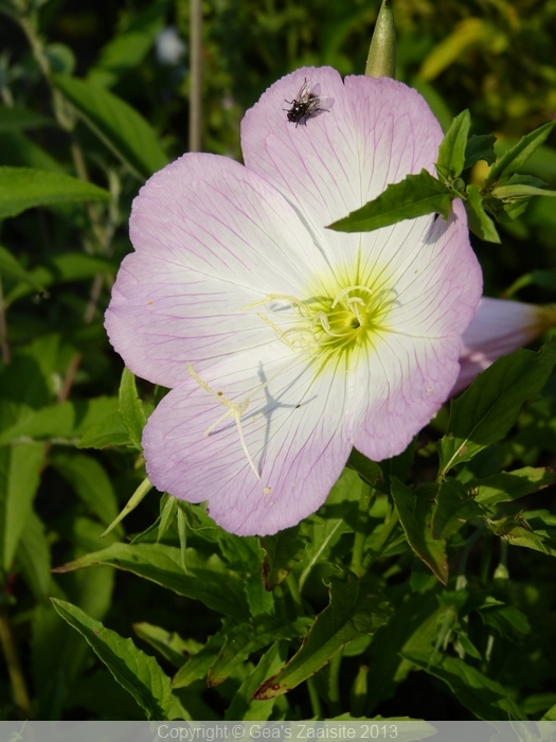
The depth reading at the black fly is 6.3 in.
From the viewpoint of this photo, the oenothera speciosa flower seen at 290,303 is 6.8 in away.
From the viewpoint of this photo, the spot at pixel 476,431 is 6.2 in away.
